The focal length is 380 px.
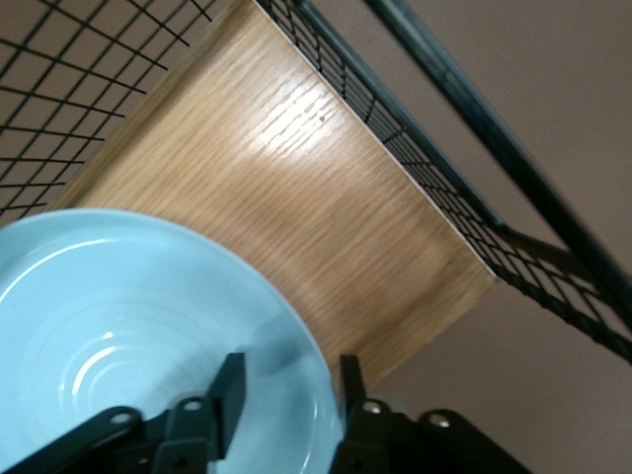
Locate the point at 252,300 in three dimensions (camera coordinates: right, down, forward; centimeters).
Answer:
(-2.7, 2.5, 15.5)

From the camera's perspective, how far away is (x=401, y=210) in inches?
6.01

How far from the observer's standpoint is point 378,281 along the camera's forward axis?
158mm

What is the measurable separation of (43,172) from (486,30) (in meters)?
0.386

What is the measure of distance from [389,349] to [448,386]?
0.209 metres

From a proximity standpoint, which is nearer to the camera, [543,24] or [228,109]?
[228,109]

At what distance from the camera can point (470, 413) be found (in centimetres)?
33.9

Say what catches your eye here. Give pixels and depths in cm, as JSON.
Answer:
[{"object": "plate", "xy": [119, 307], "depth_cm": 15.9}]

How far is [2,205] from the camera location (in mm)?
338

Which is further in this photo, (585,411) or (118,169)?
(585,411)

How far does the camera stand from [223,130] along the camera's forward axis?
0.151 meters

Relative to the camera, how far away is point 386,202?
152 millimetres

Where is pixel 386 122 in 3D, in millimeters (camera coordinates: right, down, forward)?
(26, -45, 148)

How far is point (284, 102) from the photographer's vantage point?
5.82 inches

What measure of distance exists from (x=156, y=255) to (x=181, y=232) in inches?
0.61

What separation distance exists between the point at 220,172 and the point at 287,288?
2.18 inches

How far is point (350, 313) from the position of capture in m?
0.162

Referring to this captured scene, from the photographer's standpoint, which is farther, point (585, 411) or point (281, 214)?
point (585, 411)
